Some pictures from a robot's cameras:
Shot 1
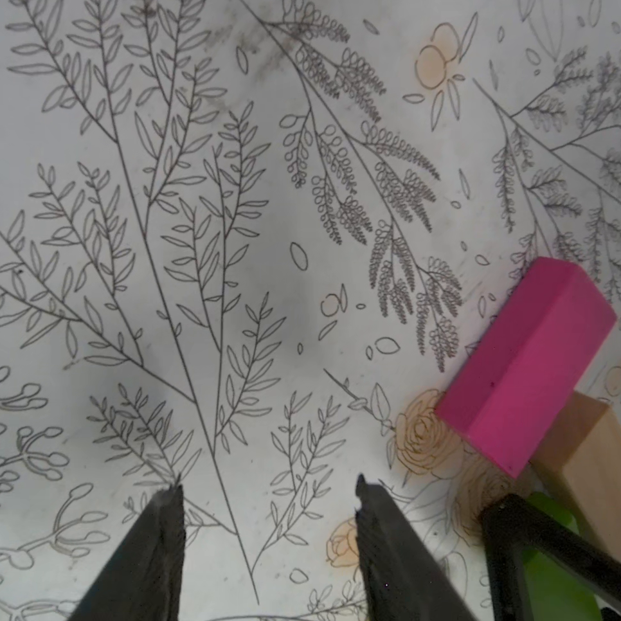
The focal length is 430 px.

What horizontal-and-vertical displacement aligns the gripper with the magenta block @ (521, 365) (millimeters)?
right 78, up 2

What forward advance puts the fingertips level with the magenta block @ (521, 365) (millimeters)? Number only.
40

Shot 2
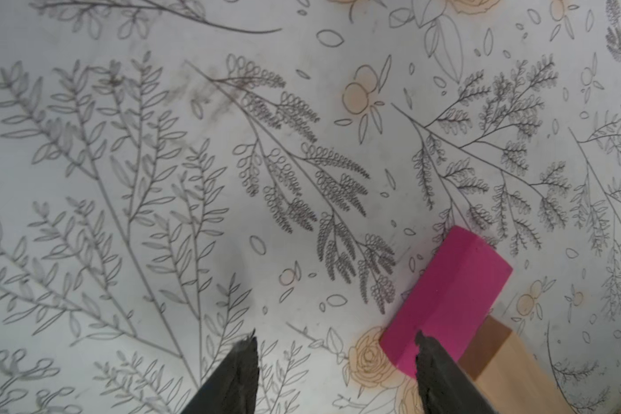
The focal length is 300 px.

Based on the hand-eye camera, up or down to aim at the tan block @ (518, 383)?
down

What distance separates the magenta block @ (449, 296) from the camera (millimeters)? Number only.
122

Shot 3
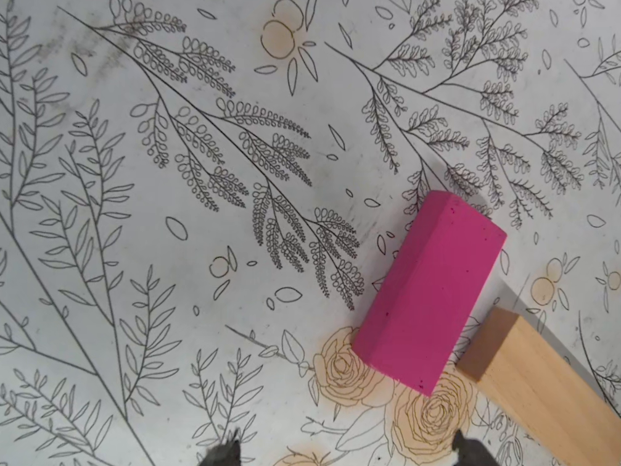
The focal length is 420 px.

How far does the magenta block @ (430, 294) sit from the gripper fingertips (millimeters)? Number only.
61

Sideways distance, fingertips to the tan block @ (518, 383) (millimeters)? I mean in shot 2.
right 92

